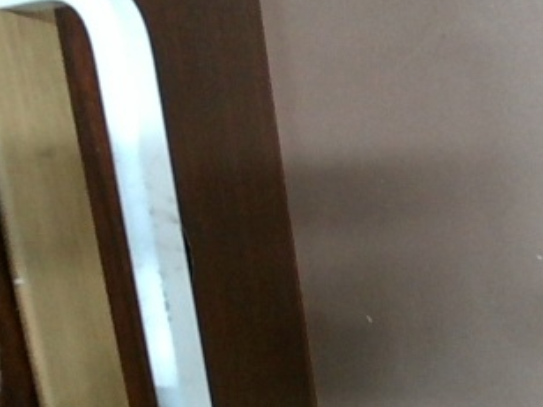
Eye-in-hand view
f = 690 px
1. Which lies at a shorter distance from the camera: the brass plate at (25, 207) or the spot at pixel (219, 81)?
The brass plate at (25, 207).
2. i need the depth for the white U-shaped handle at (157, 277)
0.154 m.
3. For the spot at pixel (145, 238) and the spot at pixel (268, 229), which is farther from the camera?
The spot at pixel (268, 229).
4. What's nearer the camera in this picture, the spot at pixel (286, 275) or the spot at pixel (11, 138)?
The spot at pixel (11, 138).
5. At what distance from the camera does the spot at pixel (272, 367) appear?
0.278 m.
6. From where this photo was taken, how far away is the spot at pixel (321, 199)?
0.306 m.
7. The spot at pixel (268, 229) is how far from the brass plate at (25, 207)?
0.140 m.
